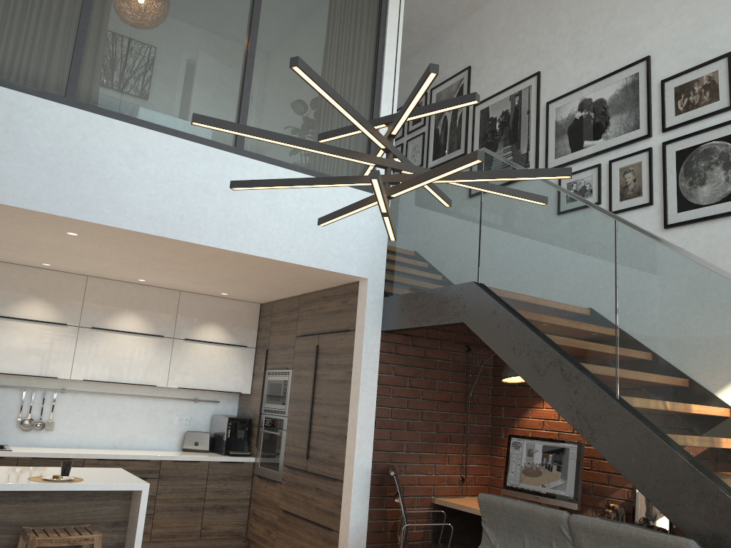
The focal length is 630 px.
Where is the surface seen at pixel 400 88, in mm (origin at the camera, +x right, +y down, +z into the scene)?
(431, -2267, 7717)

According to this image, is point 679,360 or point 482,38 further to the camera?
point 482,38

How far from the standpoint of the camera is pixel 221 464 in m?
5.98

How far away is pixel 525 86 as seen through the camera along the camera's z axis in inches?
229

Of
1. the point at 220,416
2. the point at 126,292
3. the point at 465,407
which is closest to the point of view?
the point at 465,407

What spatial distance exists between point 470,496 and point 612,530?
8.26 ft

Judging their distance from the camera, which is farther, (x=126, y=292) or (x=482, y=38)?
(x=482, y=38)

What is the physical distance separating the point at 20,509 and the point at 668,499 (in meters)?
3.50

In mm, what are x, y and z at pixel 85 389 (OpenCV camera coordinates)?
(-2642, 1087, 5969)

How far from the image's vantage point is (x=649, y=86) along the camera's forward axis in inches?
184

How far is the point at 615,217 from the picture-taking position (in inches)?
132

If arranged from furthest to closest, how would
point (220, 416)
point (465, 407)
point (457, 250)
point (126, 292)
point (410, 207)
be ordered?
point (220, 416)
point (126, 292)
point (465, 407)
point (410, 207)
point (457, 250)

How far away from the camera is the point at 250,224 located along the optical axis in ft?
14.8

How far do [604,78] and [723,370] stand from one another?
3.06m

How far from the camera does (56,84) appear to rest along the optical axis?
3959 mm

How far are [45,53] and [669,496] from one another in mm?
4253

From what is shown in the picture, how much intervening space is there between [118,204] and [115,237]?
1.14 feet

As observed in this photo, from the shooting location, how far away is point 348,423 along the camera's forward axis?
4864mm

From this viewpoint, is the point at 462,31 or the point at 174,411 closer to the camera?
the point at 174,411

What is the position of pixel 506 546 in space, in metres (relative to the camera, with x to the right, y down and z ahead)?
(0.76, 1.47, 3.41)

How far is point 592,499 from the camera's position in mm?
4509

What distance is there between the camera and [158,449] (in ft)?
20.4

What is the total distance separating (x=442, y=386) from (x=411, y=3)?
4.05 m
